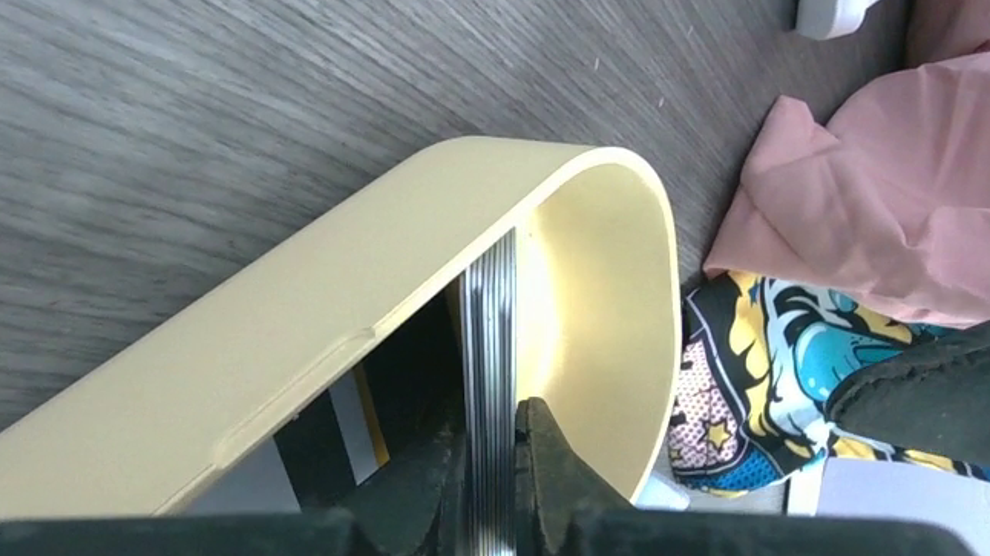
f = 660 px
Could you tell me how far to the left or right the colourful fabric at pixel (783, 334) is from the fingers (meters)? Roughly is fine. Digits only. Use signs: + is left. -0.14
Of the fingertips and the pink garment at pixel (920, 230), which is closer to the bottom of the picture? the fingertips
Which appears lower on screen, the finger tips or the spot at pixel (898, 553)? the spot at pixel (898, 553)
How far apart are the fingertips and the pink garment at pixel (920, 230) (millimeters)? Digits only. 160
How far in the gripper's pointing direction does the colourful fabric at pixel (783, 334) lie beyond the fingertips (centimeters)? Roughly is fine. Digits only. 13
